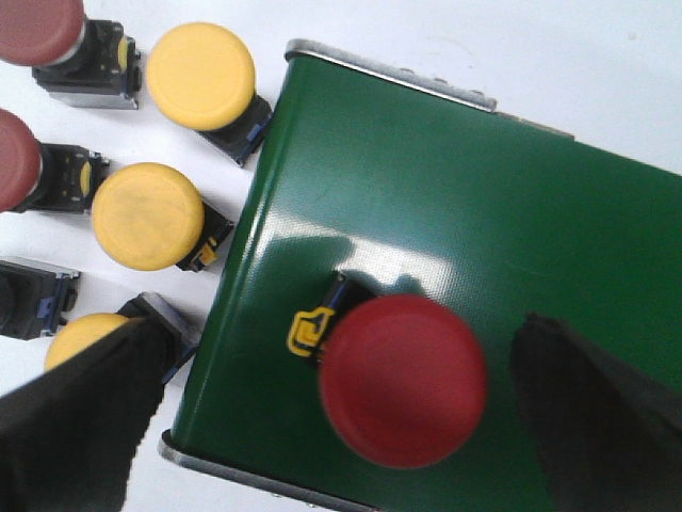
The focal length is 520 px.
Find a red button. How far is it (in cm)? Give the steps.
Position in the image: (401, 379)
Endpoints: (402, 294), (402, 468)
Size in the image = 468 − 294 = 174 px
Physical size ≈ 4.5 cm
Distance from the camera = focal length × physical size ÷ size in the image = 520 × 4.5 ÷ 174 = 13.4 cm
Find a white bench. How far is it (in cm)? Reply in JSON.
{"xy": [597, 63], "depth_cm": 27.4}
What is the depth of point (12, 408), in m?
0.07
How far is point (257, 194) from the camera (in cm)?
19.4
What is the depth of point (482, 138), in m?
0.20
